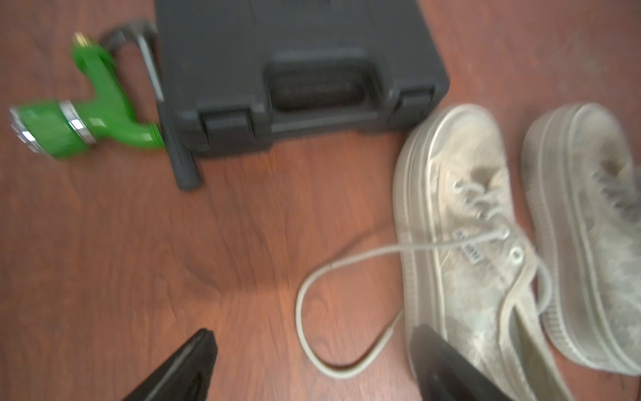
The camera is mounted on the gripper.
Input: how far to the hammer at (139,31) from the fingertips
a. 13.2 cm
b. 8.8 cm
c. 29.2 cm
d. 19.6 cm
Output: c
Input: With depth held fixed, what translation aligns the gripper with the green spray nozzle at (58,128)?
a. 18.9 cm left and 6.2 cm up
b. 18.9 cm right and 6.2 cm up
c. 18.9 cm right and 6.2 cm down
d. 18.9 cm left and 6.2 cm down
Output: a
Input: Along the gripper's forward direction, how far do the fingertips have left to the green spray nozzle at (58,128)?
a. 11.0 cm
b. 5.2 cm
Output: a
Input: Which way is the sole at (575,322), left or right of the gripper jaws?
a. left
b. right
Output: b
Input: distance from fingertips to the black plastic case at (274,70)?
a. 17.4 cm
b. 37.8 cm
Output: a
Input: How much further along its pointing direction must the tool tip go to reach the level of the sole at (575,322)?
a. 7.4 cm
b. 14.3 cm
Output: a
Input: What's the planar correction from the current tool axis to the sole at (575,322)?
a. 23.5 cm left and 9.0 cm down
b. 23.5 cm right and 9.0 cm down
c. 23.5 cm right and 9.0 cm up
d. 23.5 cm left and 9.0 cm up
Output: b
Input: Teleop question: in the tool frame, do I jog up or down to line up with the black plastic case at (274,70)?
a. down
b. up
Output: b
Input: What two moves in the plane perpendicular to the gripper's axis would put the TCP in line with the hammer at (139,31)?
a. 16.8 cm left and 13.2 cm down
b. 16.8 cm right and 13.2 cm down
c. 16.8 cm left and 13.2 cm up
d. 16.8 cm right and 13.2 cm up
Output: c
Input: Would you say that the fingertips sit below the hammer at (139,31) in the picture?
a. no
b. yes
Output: b
